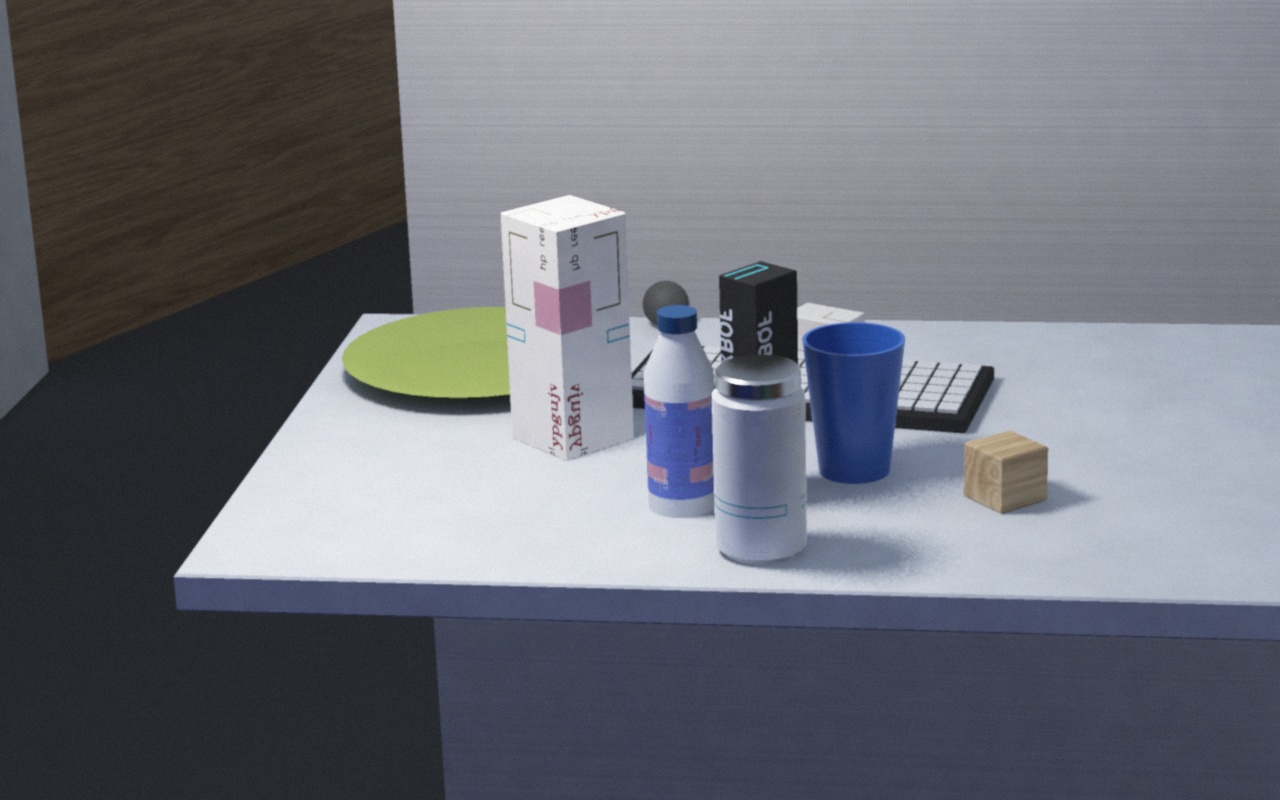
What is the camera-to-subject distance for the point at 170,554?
4293 mm

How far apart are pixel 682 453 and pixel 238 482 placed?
8.700 ft

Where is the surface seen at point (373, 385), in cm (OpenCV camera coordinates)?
(-22.6, -1.2, 228.5)

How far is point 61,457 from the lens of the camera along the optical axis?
15.458 ft

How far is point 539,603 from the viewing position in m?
1.941

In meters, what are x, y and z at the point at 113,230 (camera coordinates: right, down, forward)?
(-1.032, -0.332, 5.268)

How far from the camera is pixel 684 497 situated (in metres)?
2.034

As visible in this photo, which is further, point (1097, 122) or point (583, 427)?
point (1097, 122)

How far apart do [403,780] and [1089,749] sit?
1063 millimetres

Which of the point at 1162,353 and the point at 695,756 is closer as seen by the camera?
the point at 1162,353

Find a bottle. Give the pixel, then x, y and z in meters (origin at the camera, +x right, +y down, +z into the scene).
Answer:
(679, 418), at (0.030, 0.014, 2.012)

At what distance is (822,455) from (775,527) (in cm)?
17.2

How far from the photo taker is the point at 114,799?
353.7 centimetres

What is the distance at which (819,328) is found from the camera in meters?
2.107

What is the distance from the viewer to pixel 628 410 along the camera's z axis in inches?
86.10

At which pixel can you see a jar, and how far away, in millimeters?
[759,459], 1920 millimeters

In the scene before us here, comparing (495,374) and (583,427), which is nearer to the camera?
(583,427)

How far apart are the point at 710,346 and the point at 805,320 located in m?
0.090

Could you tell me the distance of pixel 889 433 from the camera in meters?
2.088
